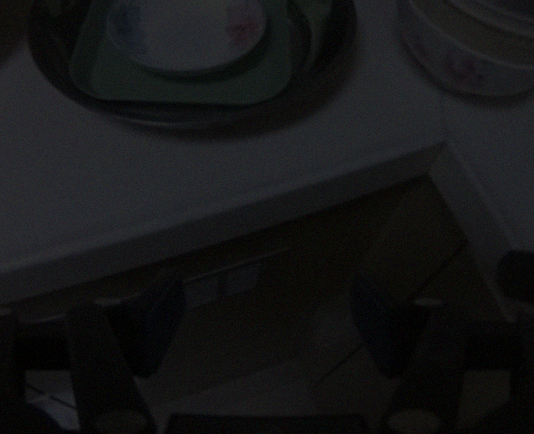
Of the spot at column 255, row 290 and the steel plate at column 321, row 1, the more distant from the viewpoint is the spot at column 255, row 290.
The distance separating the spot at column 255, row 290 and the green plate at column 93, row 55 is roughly 27.0 cm.
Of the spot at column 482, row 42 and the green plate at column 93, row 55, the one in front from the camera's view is the spot at column 482, row 42.
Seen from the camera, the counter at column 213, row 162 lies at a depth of 28.2 cm.
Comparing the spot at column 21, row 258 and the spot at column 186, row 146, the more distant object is the spot at column 186, row 146.
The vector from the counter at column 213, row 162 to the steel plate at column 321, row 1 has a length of 13.7 cm.
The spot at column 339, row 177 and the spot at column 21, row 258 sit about 18.3 cm from each other.
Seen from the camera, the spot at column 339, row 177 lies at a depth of 28.9 cm.
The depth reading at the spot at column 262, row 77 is 30.1 cm.
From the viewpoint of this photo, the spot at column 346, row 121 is 30.4 cm away.
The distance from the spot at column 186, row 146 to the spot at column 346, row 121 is 9.9 cm.
